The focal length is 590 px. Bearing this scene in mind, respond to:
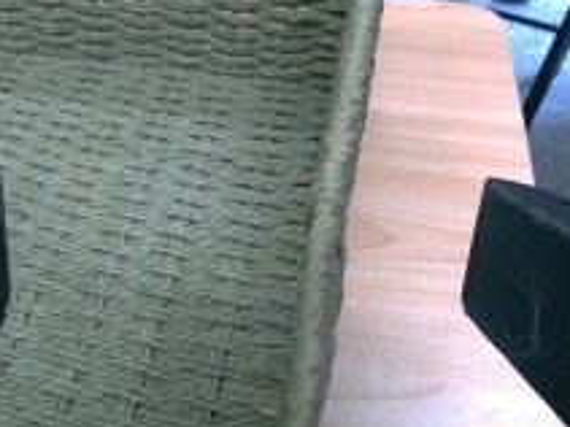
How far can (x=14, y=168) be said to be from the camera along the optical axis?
27.0cm

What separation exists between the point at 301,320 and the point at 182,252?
0.485 feet

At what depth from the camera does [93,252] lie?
246 millimetres

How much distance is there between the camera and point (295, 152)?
28.6 cm

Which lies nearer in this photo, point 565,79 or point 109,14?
point 109,14

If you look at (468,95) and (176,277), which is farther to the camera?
(468,95)

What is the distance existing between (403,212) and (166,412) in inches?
5.29

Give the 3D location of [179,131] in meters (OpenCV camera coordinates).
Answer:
(-0.053, -0.042, 0.291)

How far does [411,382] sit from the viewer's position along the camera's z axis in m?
0.225

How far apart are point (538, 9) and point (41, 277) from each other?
143.4 cm

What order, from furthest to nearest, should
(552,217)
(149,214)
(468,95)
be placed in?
(468,95), (149,214), (552,217)

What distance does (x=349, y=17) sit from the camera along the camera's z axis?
0.172 meters

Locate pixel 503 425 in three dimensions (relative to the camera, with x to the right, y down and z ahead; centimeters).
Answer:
(7.2, 7.2, 21.9)

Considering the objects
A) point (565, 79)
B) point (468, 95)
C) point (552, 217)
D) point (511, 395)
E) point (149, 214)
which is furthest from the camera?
point (565, 79)

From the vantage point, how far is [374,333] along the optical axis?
236 mm

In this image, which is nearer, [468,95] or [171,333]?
[171,333]

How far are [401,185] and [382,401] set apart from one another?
104 mm

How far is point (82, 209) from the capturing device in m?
0.259

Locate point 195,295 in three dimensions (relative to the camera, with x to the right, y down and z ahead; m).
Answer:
(-0.036, 0.033, 0.237)

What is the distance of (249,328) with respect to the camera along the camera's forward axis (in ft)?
0.756

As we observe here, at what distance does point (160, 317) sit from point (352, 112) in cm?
12.8

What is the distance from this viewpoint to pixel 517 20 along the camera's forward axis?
1.252m

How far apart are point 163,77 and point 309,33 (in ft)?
0.274
